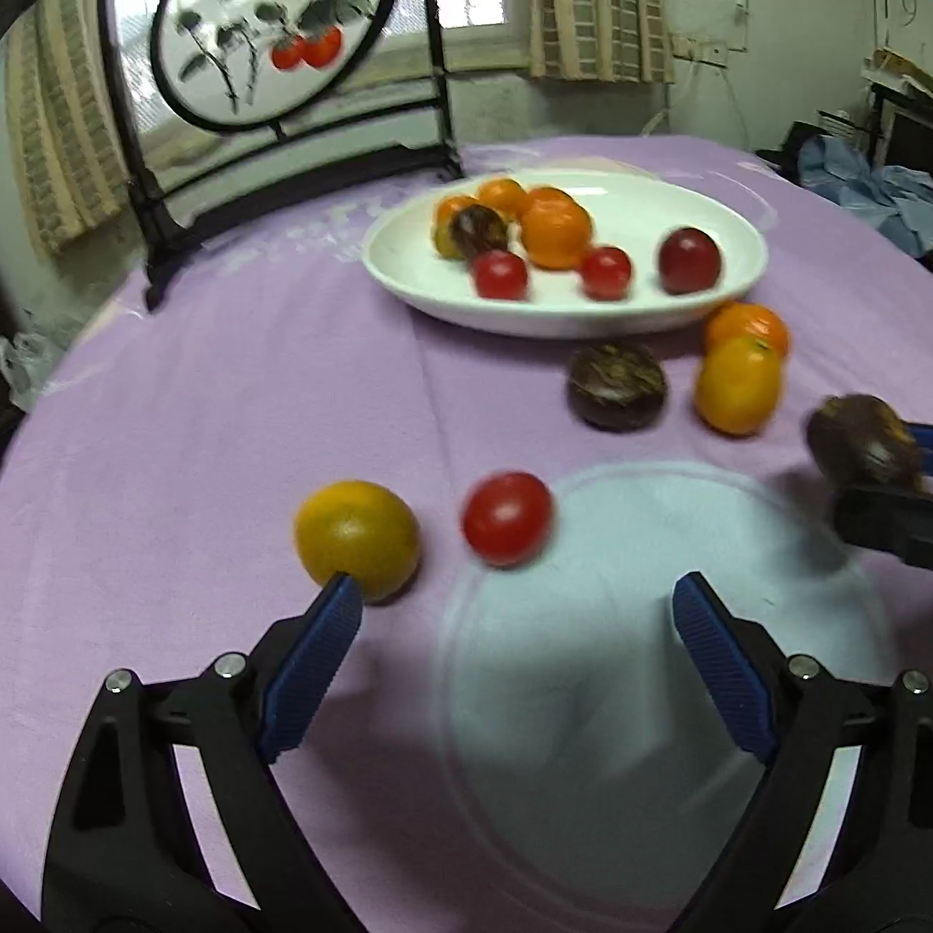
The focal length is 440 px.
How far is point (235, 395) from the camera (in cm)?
20.5
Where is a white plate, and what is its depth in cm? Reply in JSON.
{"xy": [633, 212], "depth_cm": 30.7}
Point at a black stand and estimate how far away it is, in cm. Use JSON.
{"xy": [171, 244], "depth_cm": 34.0}
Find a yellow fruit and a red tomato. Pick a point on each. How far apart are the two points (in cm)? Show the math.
Yellow fruit: pixel (358, 530), depth ≈ 11.8 cm
Red tomato: pixel (506, 519), depth ≈ 13.0 cm
Gap in the image plane ≈ 4.2 cm
Depth gap = 13.0 - 11.8 = 1.2 cm
Straight-line distance = √(gap in the image plane² + depth gap²) = √(4.2² + 1.2²) = 4.4 cm
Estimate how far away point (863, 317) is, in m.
0.22
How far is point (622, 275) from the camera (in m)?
0.21
